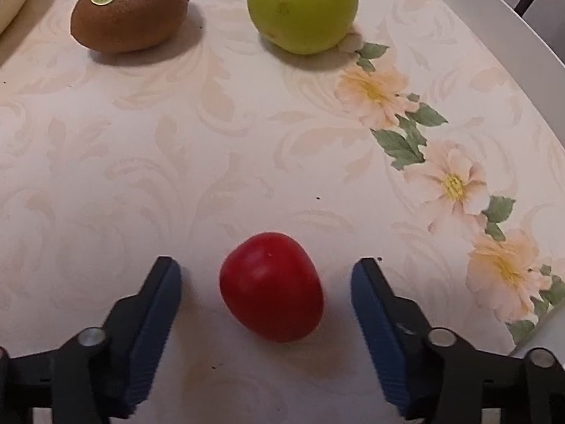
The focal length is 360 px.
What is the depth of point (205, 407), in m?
0.102
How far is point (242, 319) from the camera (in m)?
0.106
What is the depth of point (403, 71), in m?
0.166
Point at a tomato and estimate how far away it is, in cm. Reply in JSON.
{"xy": [271, 286], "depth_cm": 10.1}
